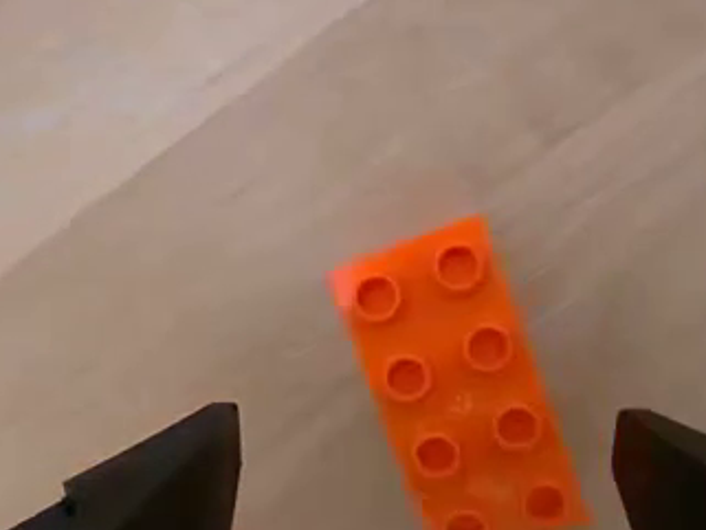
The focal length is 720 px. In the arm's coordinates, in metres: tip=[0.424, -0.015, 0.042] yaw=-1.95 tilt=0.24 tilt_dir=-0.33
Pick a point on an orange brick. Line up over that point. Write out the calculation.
Orange brick: pixel (458, 388)
Going straight down, the gripper lands at: (413, 405)
Gap right in the image ≈ 0.008 m
Gap up in the image ≈ 0.003 m
Image right, in the arm's axes = (cos(yaw), sin(yaw)) = (cos(-1.95), sin(-1.95)) = (-0.370, -0.929)
Image up, in the arm's axes = (-sin(yaw), cos(yaw)) = (0.929, -0.370)
Move = gap right × image right + gap up × image up = 0.008 × (-0.370, -0.929) + 0.003 × (0.929, -0.370) = (0.000, -0.009) m
New position = tip + move = (0.424, -0.015) + (0.000, -0.009) = (0.424, -0.024) m
Distance to move = √(0.000² + (-0.009)²) = 0.009 m
Already lined up (within 0.02 m)? 0.009 < 0.02, so yes
